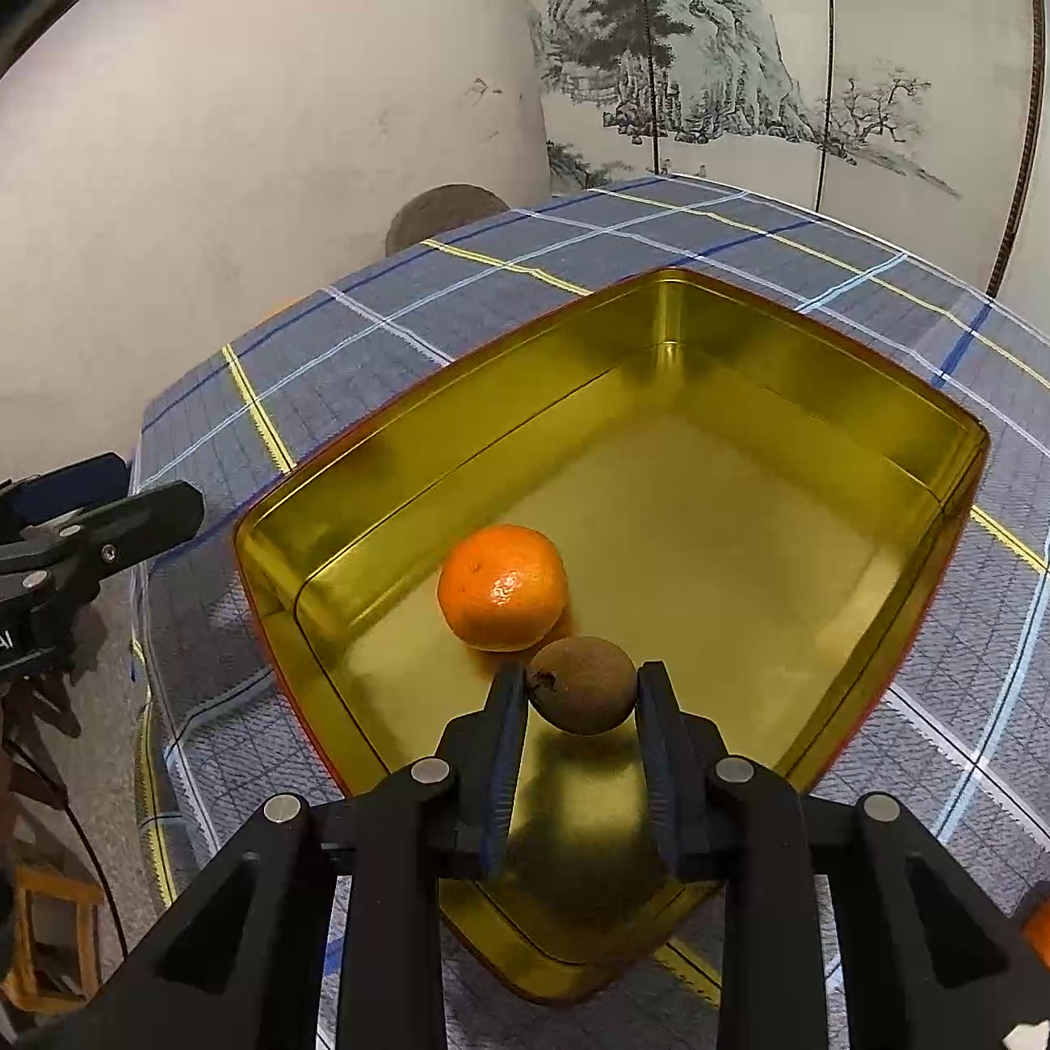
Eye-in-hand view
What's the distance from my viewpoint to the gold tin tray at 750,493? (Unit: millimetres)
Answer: 193 mm
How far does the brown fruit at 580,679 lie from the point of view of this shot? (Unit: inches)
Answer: 4.2 in
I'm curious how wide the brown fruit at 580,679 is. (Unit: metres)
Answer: 0.024 m
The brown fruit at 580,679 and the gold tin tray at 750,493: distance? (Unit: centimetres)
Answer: 12.3 cm
